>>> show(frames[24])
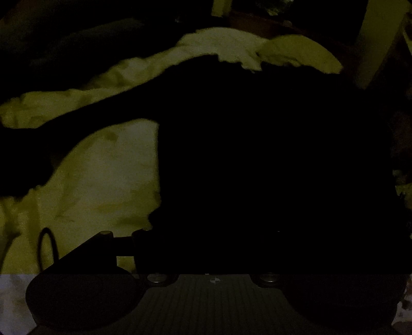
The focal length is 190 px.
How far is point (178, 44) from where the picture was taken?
40.7 cm
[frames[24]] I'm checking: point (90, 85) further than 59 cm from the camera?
no
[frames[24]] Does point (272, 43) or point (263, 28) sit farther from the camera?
point (263, 28)
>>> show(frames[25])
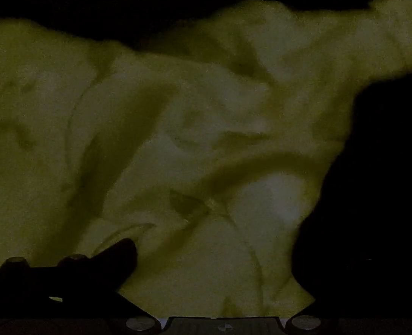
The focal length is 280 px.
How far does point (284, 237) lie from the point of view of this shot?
16.6 cm
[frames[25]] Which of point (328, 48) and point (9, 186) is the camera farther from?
point (328, 48)
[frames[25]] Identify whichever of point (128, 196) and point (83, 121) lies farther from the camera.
point (128, 196)
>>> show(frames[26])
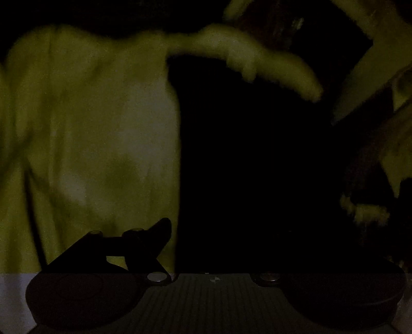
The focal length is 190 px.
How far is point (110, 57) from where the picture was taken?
28.4 cm
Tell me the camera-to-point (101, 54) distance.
27.3 cm
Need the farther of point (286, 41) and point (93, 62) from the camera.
point (286, 41)
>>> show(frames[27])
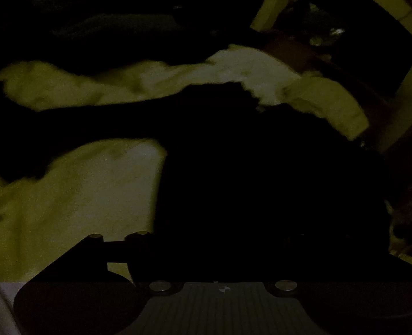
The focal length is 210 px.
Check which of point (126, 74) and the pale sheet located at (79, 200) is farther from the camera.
point (126, 74)
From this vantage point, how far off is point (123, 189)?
22.2 cm
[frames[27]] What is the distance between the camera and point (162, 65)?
38.9 cm
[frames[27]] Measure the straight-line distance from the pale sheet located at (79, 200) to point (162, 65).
31.3 cm
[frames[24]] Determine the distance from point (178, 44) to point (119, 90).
22.2 cm
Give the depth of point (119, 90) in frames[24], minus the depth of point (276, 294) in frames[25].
16.3 cm
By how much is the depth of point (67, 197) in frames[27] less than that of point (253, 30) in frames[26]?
103.1 cm
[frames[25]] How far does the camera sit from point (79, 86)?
15.9 cm
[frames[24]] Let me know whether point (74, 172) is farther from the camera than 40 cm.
no
